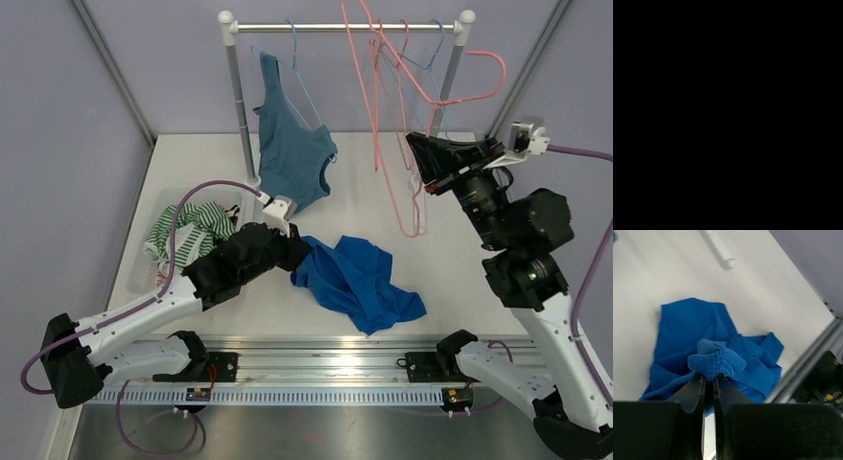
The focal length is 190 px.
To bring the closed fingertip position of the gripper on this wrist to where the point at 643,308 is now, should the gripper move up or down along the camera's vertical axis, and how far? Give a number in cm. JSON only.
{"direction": "up", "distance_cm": 9.1}

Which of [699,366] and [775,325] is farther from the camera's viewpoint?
[775,325]

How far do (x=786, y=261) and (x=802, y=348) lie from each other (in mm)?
286

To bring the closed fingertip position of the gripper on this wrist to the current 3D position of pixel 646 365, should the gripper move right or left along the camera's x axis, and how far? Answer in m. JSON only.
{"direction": "left", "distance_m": 0.132}

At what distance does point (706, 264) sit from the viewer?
45.2 centimetres

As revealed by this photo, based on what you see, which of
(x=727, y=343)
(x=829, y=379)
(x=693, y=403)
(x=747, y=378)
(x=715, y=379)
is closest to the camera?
(x=693, y=403)

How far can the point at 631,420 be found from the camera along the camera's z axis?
0.103 feet

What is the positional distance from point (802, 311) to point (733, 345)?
30.0 cm

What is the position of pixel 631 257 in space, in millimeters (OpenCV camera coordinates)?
(-200, -183, 371)

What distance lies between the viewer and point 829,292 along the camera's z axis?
676 mm

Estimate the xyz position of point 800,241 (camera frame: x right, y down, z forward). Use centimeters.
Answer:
(24.5, -35.1, 64.9)

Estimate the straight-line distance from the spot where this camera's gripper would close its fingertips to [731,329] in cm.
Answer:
26.8

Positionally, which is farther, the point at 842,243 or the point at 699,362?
the point at 842,243

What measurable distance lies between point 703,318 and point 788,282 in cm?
33.4

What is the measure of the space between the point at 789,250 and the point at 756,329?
40.4 cm

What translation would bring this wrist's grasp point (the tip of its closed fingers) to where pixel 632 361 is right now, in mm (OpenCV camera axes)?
(-152, 8, 164)

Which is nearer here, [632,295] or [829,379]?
[632,295]

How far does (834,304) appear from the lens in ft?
2.254

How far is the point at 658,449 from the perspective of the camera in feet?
0.112

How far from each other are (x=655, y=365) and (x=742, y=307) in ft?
0.836

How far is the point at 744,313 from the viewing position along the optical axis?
1.500ft

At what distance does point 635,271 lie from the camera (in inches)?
14.39

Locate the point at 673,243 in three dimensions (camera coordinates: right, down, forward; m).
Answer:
(-0.128, -0.238, 0.429)

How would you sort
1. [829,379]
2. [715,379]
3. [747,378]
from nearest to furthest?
1. [715,379]
2. [747,378]
3. [829,379]

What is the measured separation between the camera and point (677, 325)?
0.346 m

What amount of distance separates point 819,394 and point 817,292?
1.102 feet

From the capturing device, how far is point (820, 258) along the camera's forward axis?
0.638 meters
